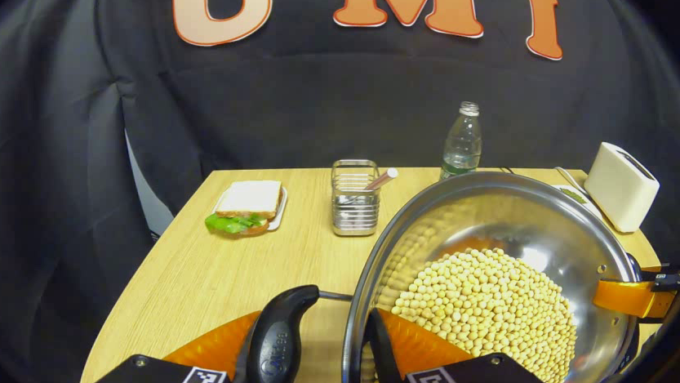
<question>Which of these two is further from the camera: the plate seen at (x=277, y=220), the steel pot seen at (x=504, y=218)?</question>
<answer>the plate</answer>
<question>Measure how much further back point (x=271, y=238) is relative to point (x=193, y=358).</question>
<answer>~27.9 cm</answer>
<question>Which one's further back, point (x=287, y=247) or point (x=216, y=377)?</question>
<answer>point (x=287, y=247)</answer>
